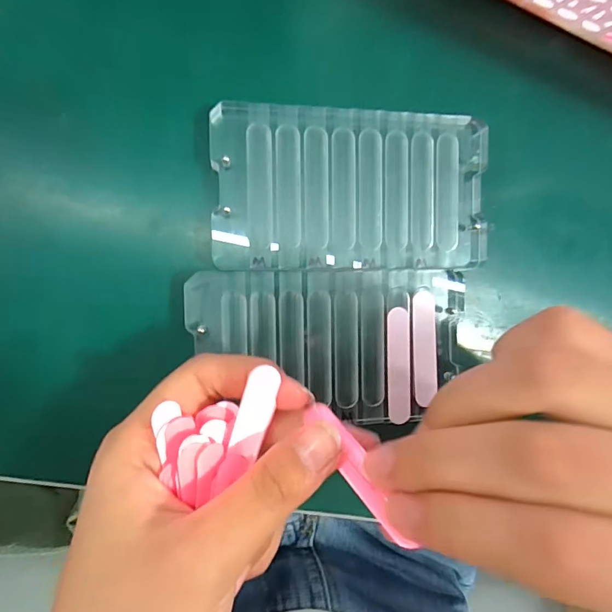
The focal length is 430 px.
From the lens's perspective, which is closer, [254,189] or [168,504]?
[168,504]

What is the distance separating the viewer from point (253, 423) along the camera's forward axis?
139mm

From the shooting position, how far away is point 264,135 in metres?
0.177

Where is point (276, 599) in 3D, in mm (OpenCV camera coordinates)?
(-20, 192, 281)

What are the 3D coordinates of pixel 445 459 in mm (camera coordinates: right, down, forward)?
(34, 38, 106)

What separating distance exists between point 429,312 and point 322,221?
0.062 meters

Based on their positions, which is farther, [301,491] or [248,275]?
[248,275]

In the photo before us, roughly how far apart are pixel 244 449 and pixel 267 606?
199 mm

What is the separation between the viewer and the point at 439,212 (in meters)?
0.194

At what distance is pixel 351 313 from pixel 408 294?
2.7 centimetres

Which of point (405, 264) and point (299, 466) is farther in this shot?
point (405, 264)

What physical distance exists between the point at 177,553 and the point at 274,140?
0.493ft

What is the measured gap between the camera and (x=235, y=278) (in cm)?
17.8

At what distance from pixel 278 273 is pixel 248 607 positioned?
0.234 m

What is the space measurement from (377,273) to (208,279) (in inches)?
2.83

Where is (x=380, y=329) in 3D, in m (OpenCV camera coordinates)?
(0.033, 0.010, 0.189)

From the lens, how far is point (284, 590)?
0.939 feet

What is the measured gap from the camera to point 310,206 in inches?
7.11

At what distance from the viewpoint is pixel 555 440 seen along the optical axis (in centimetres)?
9.5

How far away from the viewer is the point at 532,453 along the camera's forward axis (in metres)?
0.095

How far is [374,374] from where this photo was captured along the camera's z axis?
189 mm
